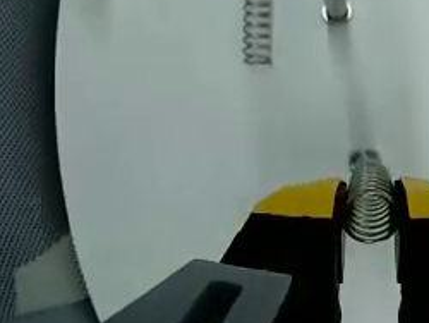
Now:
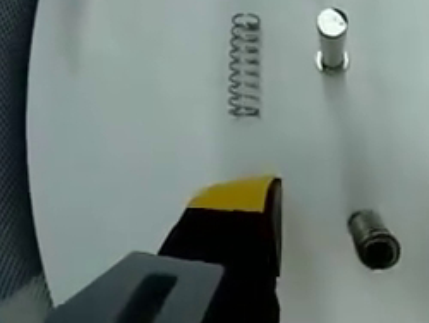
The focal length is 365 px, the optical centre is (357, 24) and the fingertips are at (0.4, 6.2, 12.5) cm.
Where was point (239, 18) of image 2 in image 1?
out of view
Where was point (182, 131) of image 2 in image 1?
[200, 81]
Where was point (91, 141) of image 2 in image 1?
[117, 97]
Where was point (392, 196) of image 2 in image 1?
[393, 139]
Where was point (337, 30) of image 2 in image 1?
out of view
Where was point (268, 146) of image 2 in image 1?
[279, 91]
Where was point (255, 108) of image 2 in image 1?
[267, 56]
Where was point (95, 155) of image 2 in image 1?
[120, 110]
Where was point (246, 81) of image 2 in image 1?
[258, 32]
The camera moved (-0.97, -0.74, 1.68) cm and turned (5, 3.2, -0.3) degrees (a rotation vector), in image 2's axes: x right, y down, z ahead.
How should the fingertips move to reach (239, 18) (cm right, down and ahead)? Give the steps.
Same point in image 1: out of view, so can't triangulate
Estimated depth ≈ 19.5 cm
Right of the camera ≈ -6.5 cm
Down from the camera ≈ -0.3 cm
Offset = (right, down, depth) - fingertips = (-6.5, -0.3, 19.5) - (0.4, 6.2, 12.5) = (-6.9, -6.5, 7.0) cm
Between the fingers? no
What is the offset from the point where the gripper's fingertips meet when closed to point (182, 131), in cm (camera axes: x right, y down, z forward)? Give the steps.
Same point in image 1: (200, 81)
Lens distortion: too large to triangulate
Estimated depth ≈ 17.0 cm
Right of the camera ≈ -9.2 cm
Down from the camera ≈ 5.6 cm
Offset = (right, down, depth) - fingertips = (-9.2, 5.6, 17.0) - (0.4, 6.2, 12.5) = (-9.6, -0.6, 4.5) cm
Between the fingers? no
